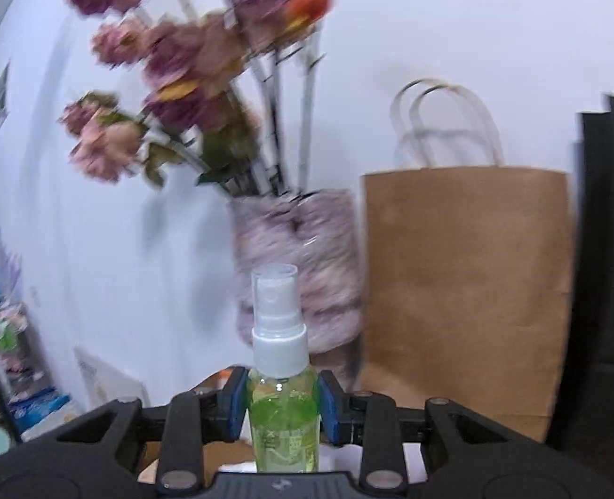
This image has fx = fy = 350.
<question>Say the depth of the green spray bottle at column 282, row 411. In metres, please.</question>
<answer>Approx. 0.111 metres</answer>
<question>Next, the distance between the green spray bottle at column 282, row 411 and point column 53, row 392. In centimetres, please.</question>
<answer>Approx. 167.0 centimetres</answer>
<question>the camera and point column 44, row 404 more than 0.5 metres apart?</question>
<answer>Yep</answer>
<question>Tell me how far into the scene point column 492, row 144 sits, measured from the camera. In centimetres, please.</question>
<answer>Approx. 31.2 centimetres</answer>
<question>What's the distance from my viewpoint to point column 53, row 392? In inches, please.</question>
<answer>Approx. 46.7 inches</answer>
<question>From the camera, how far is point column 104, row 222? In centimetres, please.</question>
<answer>Approx. 69.9 centimetres</answer>
